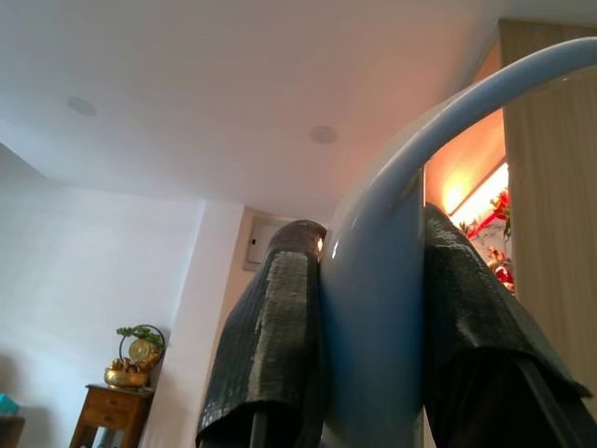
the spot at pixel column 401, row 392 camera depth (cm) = 6.7
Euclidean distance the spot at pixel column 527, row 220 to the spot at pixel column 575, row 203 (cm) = 12.6
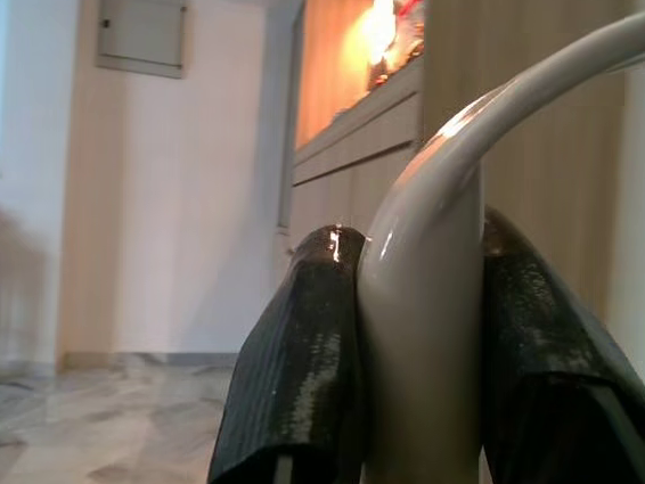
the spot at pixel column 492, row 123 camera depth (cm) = 6.6
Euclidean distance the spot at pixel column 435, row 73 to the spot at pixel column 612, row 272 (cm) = 51.5
